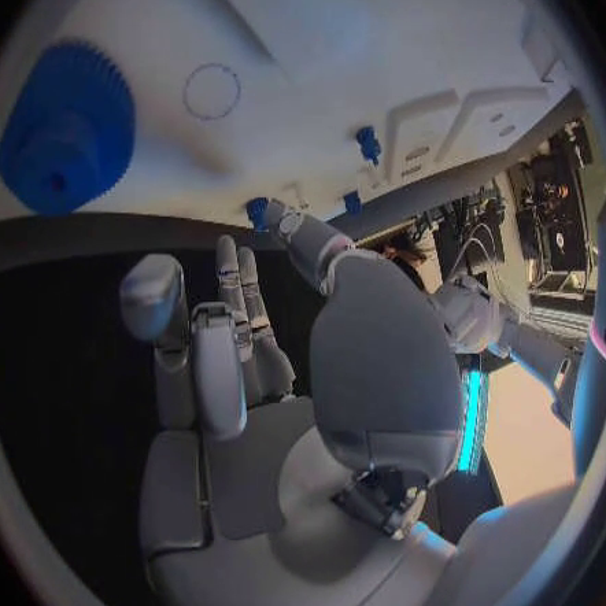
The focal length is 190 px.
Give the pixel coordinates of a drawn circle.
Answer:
(213,91)

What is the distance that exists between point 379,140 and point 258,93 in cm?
10.2

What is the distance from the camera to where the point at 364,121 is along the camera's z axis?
9.3cm

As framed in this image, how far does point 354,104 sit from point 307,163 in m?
0.053

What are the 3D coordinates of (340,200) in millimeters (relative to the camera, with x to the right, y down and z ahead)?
(50, -106, 224)

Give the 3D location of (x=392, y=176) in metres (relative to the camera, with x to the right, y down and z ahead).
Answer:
(0.101, -0.112, 0.173)

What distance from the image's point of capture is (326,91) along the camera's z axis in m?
0.067

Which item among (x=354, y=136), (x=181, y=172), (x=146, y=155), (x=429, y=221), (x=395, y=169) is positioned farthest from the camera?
(x=429, y=221)

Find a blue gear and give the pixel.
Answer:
(65, 126)

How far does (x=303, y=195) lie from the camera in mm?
176

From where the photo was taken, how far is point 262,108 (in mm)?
67

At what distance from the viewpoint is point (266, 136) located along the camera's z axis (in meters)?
0.085

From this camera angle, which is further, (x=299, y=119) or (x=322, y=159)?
(x=322, y=159)

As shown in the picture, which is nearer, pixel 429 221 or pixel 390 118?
pixel 390 118

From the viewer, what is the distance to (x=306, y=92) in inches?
2.56

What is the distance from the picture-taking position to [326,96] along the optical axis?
0.230 feet

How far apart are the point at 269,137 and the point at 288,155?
0.024 metres

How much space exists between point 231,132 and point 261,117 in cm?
1.6

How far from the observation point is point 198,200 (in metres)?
0.114
